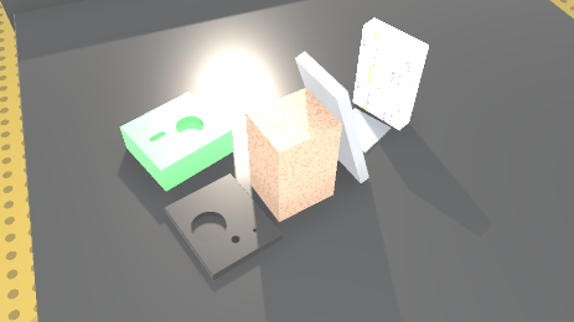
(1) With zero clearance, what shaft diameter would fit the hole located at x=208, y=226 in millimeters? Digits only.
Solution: 38
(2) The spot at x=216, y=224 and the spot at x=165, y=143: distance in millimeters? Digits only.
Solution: 114
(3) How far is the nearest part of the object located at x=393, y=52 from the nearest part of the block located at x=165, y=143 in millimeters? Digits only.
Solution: 174
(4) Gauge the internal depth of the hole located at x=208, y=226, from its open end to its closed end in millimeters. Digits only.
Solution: 8
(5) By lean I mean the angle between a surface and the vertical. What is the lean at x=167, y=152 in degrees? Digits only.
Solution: 90
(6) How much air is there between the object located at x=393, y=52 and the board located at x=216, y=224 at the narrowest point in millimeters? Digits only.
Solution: 200
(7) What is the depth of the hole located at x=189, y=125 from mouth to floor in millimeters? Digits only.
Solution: 10
